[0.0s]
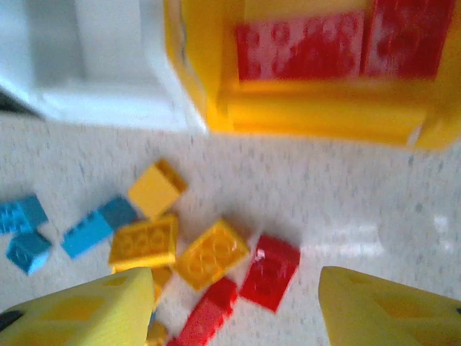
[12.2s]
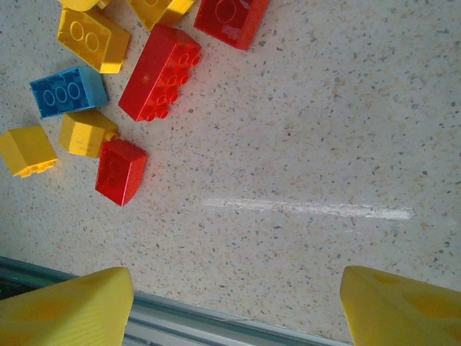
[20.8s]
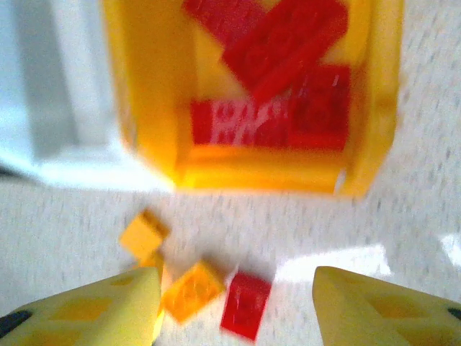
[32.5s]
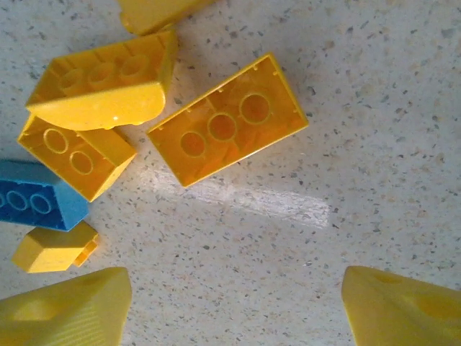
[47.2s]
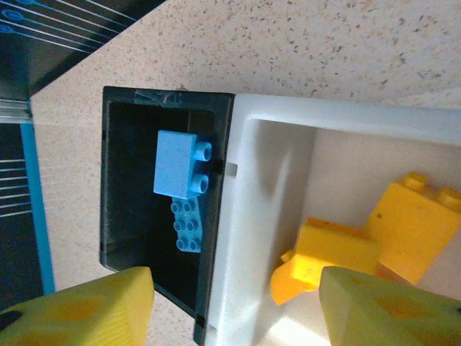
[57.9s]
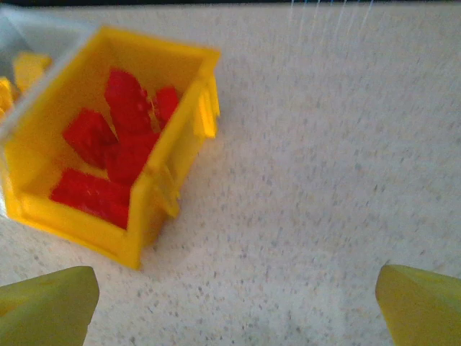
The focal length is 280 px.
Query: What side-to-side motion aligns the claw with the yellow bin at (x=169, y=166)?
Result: Left 1.8 inches
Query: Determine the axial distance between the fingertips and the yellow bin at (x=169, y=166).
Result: About 4.5 inches
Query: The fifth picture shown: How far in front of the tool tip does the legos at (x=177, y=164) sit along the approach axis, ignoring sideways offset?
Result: About 2.2 inches
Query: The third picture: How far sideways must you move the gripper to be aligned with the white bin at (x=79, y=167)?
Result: Left 4.4 inches
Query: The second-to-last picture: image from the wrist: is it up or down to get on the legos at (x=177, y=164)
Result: Up
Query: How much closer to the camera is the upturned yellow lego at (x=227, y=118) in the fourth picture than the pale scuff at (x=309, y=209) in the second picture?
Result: 3.3 inches
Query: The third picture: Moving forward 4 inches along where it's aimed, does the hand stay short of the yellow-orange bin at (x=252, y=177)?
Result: No
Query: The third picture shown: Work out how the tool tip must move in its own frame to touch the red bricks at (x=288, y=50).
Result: Right 1.2 inches, up 2.6 inches, forward 4.0 inches
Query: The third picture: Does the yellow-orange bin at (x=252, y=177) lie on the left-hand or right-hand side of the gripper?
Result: Right
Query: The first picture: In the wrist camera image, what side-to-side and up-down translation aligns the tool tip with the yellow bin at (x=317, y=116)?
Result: Right 1.5 inches, up 1.5 inches
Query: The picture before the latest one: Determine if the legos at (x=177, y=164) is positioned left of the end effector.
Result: Yes
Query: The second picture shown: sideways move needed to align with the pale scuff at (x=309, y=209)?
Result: Right 2.1 inches
